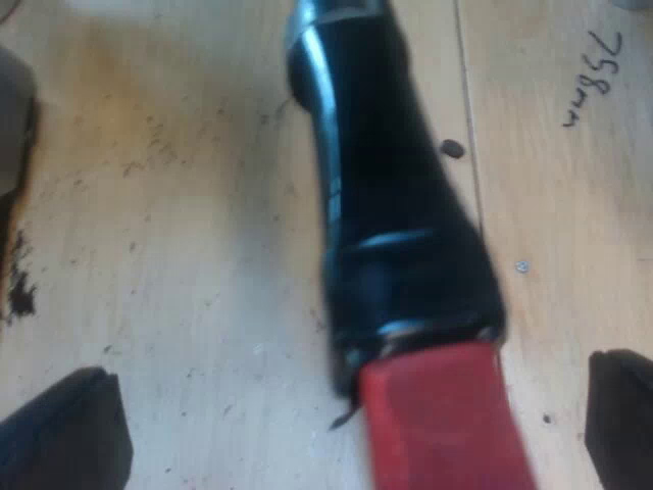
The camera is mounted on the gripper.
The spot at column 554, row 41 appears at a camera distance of 34 centimeters.
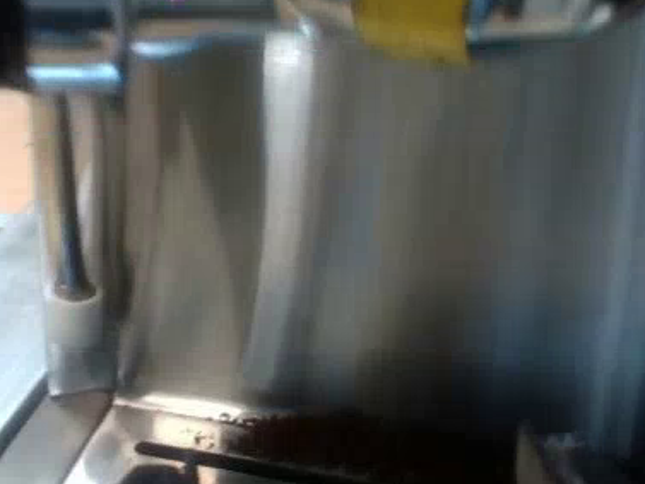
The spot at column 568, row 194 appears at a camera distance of 23 centimeters.
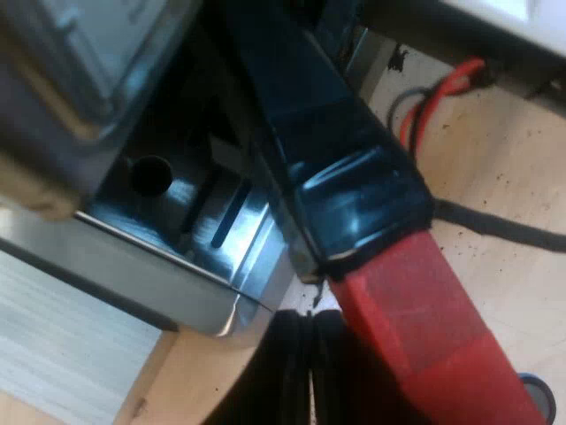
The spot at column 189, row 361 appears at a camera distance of 28 centimeters.
